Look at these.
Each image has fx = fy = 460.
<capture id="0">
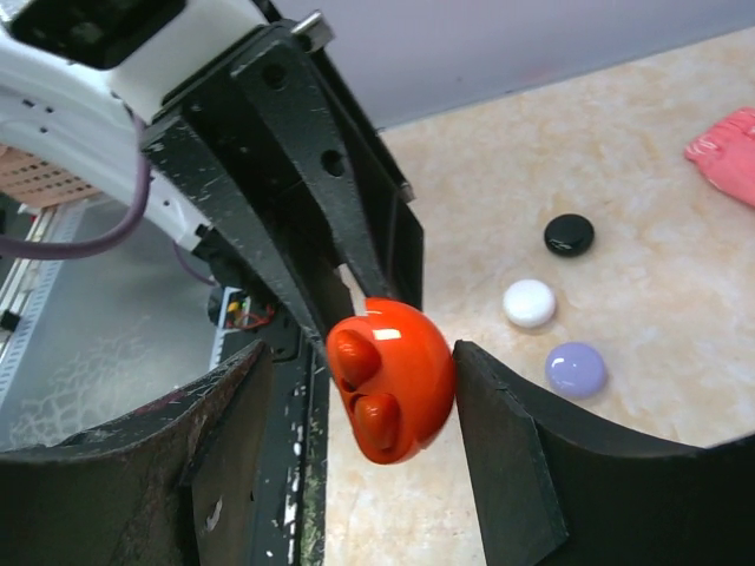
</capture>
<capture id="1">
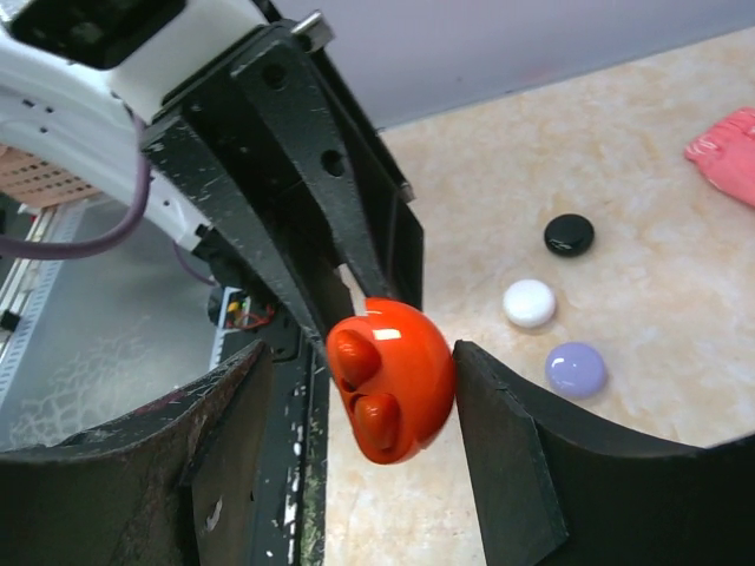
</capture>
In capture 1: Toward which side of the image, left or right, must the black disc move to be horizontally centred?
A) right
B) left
B) left
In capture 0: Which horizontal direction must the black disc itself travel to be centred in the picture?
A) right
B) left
B) left
